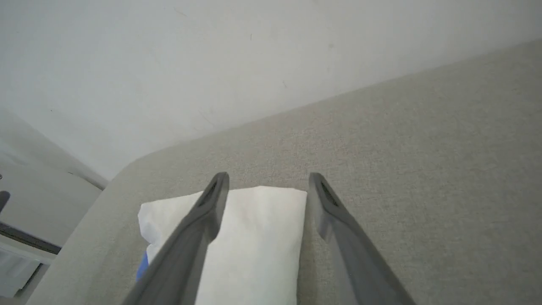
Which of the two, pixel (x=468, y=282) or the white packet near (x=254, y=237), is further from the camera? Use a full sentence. Comparing how far pixel (x=468, y=282) and the white packet near (x=254, y=237) are from the camera, the farther is the white packet near (x=254, y=237).
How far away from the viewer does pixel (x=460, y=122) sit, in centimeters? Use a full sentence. In this image, the depth of pixel (x=460, y=122) is roughly 23.8 cm.
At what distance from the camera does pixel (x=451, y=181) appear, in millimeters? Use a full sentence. The estimated depth of pixel (x=451, y=181) from the camera is 191 mm.
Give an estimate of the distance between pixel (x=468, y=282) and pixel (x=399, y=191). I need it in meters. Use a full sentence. A string stretched from pixel (x=468, y=282) to pixel (x=399, y=191) would measure 0.089 m.
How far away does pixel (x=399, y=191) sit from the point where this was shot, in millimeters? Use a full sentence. Seen from the camera, pixel (x=399, y=191) lies at a depth of 205 mm.
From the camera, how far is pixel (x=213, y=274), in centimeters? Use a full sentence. Seen from the camera, pixel (x=213, y=274) lies at a depth of 21.9 cm.
